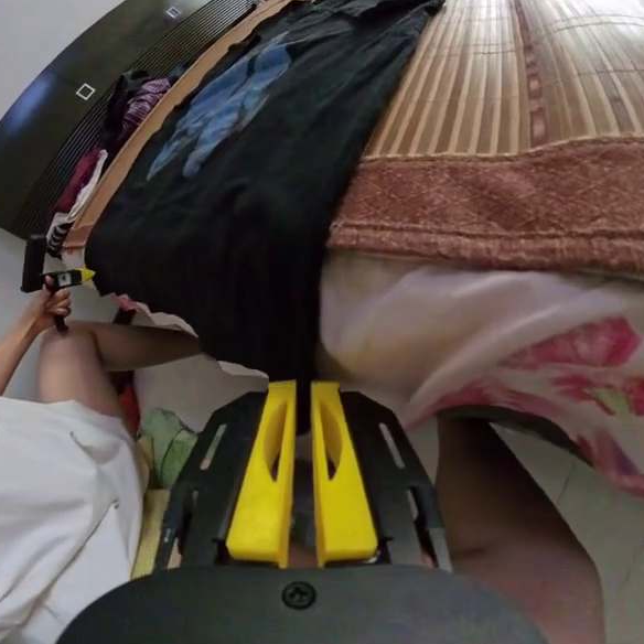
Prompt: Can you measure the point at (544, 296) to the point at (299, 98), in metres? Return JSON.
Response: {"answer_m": 0.48}

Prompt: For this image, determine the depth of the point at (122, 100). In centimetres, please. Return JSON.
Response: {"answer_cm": 146}

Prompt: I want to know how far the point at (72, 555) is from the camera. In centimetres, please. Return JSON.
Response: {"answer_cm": 32}

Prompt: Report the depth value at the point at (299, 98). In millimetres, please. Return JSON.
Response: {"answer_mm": 444}

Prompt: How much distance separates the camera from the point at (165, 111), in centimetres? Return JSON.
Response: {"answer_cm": 115}

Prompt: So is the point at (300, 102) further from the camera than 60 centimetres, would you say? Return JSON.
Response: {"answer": false}

